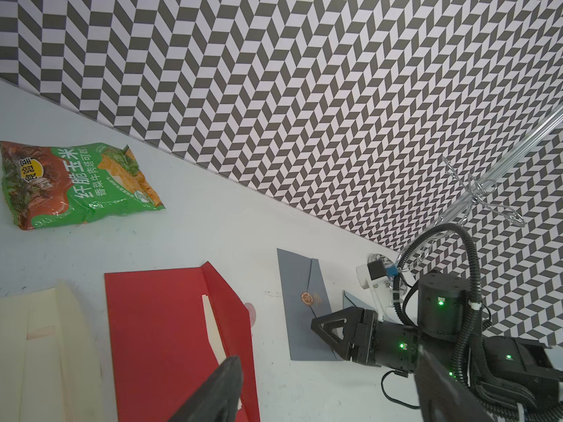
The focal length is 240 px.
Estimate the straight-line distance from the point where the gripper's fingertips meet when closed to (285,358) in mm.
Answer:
305

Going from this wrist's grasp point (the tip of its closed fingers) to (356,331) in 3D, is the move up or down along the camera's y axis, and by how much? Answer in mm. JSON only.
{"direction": "down", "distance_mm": 100}

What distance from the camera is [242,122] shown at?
54.5 centimetres

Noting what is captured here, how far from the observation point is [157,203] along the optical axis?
392 mm

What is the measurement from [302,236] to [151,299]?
0.360 meters

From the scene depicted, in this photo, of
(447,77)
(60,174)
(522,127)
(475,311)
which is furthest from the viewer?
(522,127)

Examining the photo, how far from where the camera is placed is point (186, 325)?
12.69 inches

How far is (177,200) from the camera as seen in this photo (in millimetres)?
481

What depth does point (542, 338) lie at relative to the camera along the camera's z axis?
49.7cm

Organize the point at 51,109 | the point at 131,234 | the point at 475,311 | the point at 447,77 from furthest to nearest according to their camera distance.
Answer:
the point at 447,77
the point at 51,109
the point at 131,234
the point at 475,311

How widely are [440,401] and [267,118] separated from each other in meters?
0.544

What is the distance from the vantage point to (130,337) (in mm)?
289

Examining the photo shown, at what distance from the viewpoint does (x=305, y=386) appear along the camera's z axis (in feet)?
1.095

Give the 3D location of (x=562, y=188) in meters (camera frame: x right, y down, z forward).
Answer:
(0.789, -0.065, 0.552)

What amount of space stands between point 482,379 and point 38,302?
0.467 metres

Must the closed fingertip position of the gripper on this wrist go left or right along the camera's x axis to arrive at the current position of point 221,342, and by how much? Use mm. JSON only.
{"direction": "left", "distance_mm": 94}

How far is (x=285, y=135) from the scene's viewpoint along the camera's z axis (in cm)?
56.9

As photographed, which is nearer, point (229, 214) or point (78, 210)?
point (78, 210)

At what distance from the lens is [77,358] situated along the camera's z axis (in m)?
0.253

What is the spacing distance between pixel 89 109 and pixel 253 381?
0.531 meters

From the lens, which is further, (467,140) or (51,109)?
(467,140)

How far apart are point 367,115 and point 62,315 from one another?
1.993ft

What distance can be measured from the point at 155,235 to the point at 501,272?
90.0 centimetres

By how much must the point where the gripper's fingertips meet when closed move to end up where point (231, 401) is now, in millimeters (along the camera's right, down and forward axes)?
(-32, 4, -12)

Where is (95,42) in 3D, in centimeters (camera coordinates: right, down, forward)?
(-29.4, -25.3, 45.5)

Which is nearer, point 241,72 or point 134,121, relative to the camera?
point 241,72

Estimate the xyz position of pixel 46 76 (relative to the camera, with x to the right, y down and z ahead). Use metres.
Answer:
(-0.382, -0.206, 0.476)
